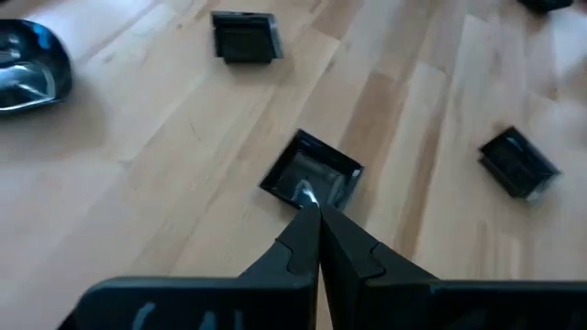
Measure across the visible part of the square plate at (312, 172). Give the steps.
Real size ≈ 6.2 cm
Edges: (279, 157), (348, 197)
Size in pixels = √((348 − 279)² + (197 − 157)²) = 80 px
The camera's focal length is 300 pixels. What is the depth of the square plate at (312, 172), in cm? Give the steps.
Depth = focal length × real size ÷ size in pixels = 300 × 6.2 ÷ 80 = 23.2 cm
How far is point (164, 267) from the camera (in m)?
0.190
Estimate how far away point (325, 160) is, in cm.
24.3
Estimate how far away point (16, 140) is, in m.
0.208
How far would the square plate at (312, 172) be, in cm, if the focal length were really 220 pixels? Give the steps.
Depth = focal length × real size ÷ size in pixels = 220 × 6.2 ÷ 80 = 17.1 cm
